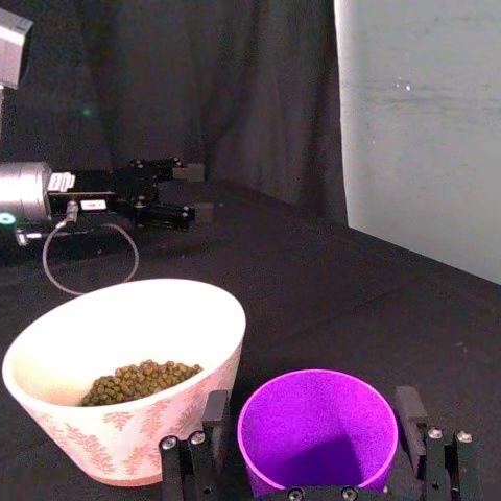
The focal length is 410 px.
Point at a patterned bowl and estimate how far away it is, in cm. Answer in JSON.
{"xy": [190, 323], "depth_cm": 29.9}
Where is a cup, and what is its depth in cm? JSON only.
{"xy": [315, 427], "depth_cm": 17.1}
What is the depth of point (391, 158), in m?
0.88
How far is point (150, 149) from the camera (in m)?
0.84
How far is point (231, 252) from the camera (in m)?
0.54
